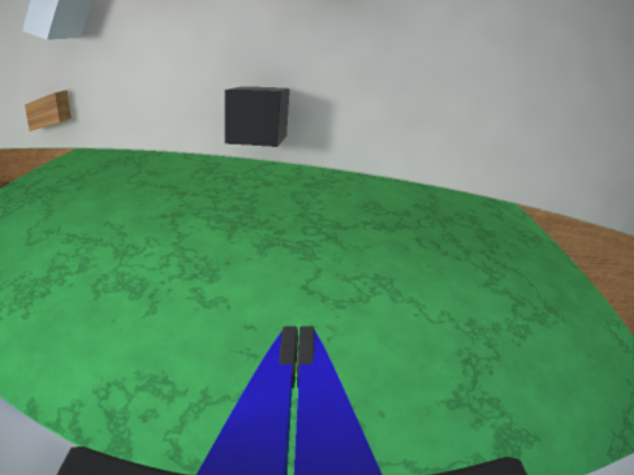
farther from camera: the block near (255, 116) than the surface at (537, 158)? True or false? false
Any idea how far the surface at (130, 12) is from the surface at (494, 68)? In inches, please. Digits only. 13.4
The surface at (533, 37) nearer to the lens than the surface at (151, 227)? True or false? true
